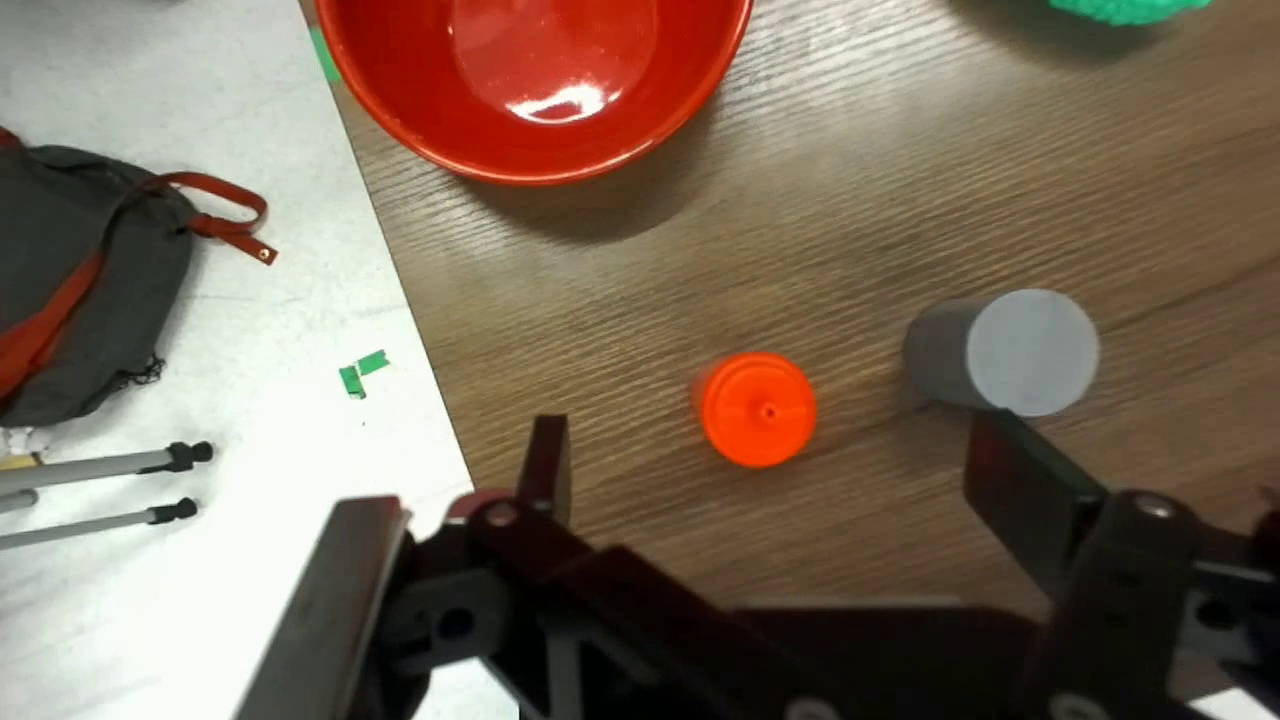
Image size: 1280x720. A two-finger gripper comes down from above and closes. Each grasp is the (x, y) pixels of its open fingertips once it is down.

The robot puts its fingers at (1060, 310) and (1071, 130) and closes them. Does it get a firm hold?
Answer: No

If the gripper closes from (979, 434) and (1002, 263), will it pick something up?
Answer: Yes

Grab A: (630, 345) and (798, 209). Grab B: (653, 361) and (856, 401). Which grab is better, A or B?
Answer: B

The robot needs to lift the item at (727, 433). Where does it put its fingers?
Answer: [[696, 459], [805, 343]]

